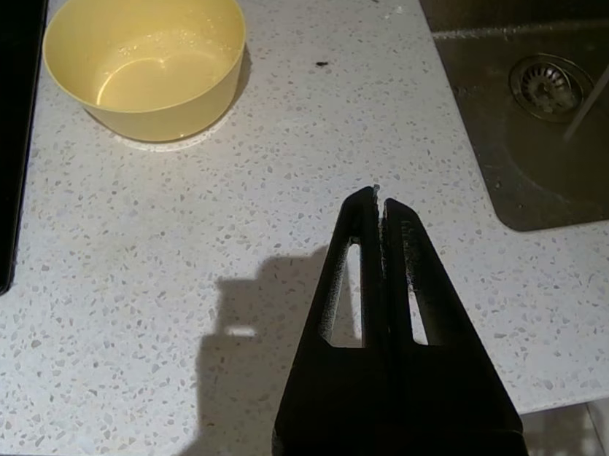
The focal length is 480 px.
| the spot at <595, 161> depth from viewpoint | 569 millimeters |
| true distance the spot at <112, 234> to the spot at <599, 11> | 706 millimeters |
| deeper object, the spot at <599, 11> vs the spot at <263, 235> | the spot at <599, 11> |
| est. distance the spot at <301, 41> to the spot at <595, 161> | 419 millimeters |
